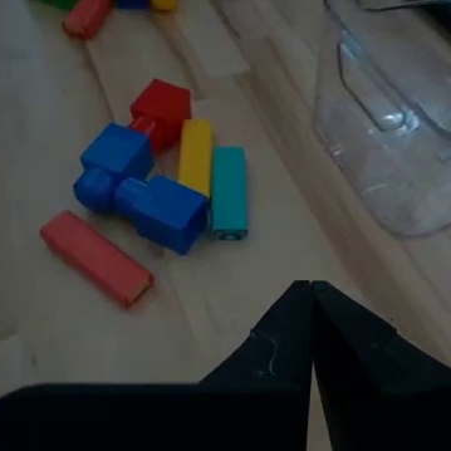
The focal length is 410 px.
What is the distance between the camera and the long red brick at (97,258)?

It's 249 mm away.

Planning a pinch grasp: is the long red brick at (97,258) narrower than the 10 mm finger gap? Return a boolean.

false

